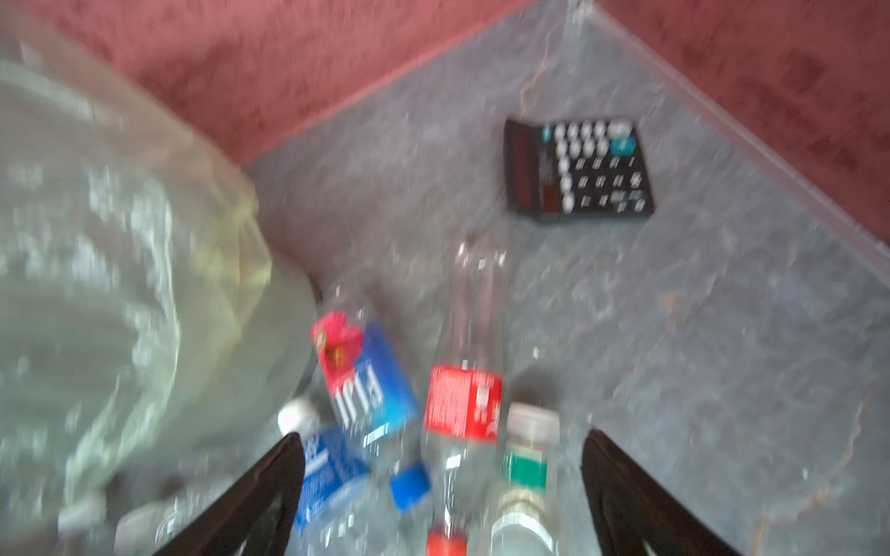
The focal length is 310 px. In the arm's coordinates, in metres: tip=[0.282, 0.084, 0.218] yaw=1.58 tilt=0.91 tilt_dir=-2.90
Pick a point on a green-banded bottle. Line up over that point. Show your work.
Green-banded bottle: pixel (525, 462)
Going straight down, the gripper lands at: (504, 432)
Error right in the picture ≈ 0.014 m
Error up in the picture ≈ -0.018 m
Picture right, in the arm's axes = (cos(yaw), sin(yaw)) = (cos(1.58), sin(1.58)) = (-0.009, 1.000)
Picture up, in the arm's axes = (-sin(yaw), cos(yaw)) = (-1.000, -0.009)
Move = error right × picture right + error up × picture up = 0.014 × (-0.009, 1.000) + (-0.018) × (-1.000, -0.009) = (0.018, 0.014) m
Target = tip + move = (0.282, 0.084) + (0.018, 0.014) = (0.300, 0.098) m
Distance to move = √(0.018² + 0.014²) = 0.023 m
Already lined up (within 0.02 m)? 0.023 ≥ 0.02, so no
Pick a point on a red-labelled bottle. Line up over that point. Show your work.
Red-labelled bottle: pixel (465, 402)
Going straight down, the gripper lands at: (504, 432)
Error right in the picture ≈ -0.027 m
Error up in the picture ≈ 0.020 m
Picture right, in the arm's axes = (cos(yaw), sin(yaw)) = (cos(1.58), sin(1.58)) = (-0.009, 1.000)
Picture up, in the arm's axes = (-sin(yaw), cos(yaw)) = (-1.000, -0.009)
Move = error right × picture right + error up × picture up = -0.027 × (-0.009, 1.000) + 0.020 × (-1.000, -0.009) = (-0.020, -0.027) m
Target = tip + move = (0.282, 0.084) + (-0.020, -0.027) = (0.262, 0.057) m
Distance to move = √((-0.020)² + (-0.027)²) = 0.034 m
Already lined up (within 0.02 m)? 0.034 ≥ 0.02, so no
